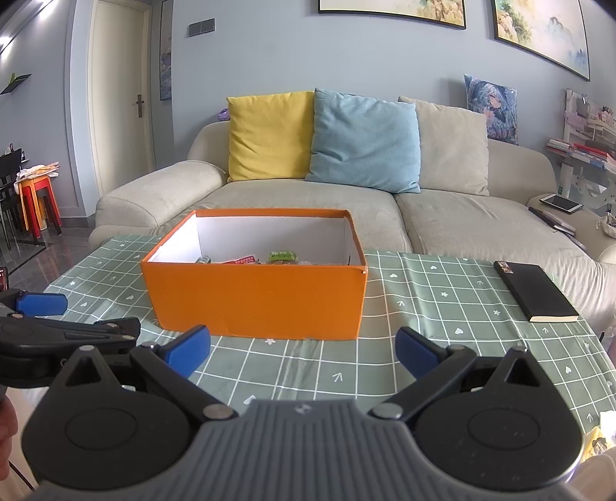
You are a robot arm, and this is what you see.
the black notebook at (x=535, y=291) camera depth: 44.2 cm.
foreground pick, the spot at pixel (x=201, y=132) vs the spot at pixel (x=209, y=189): The spot at pixel (x=209, y=189).
real distance the spot at pixel (x=452, y=187) to the black notebook at (x=535, y=291): 72.0 cm.
